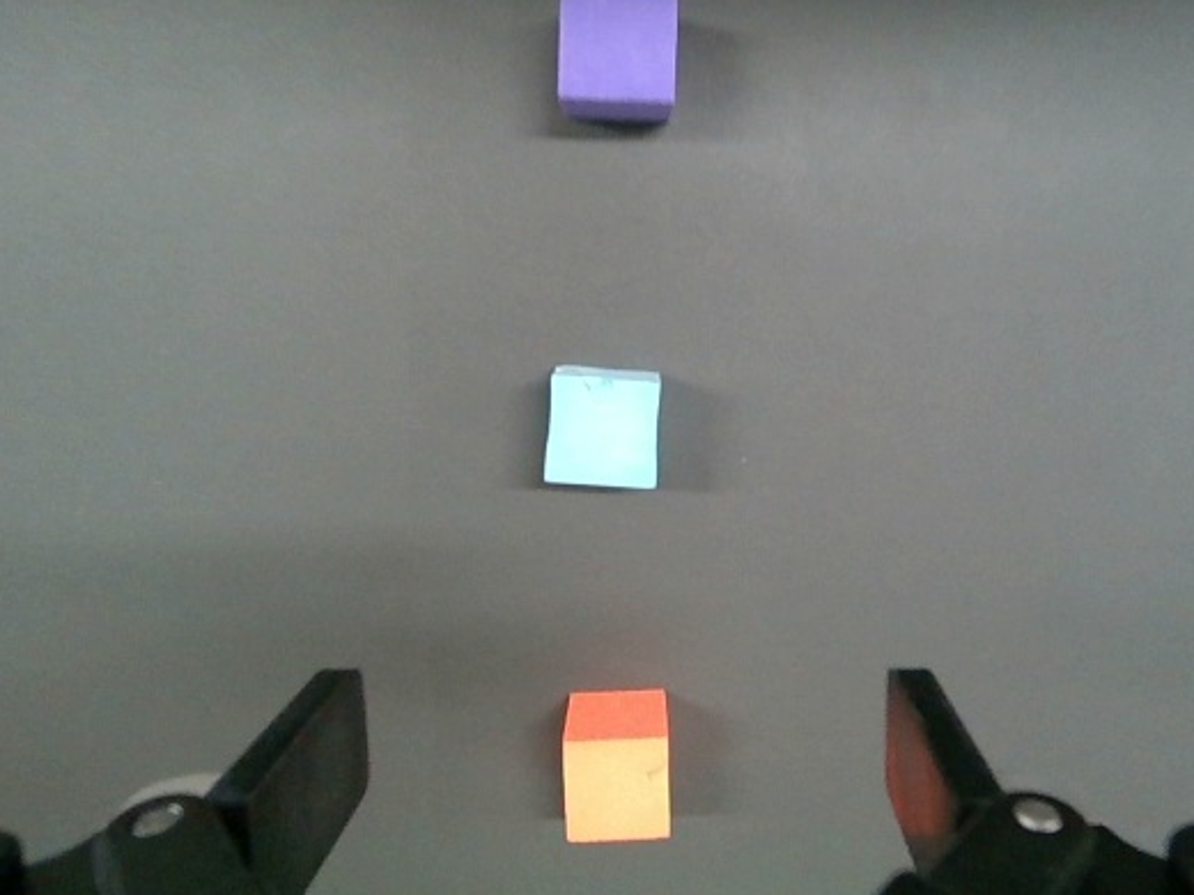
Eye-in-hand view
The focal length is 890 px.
- In this photo, which way must the blue block at [605, 430] travel vertically to reach the orange block at [618, 765]: up or down?
- down
- Which vertical direction in the frame gets the blue block at [605, 430] over to the purple block at [618, 51]?
- up
- Is the orange block at [618, 765] too wide for a 4 cm grip?
- yep
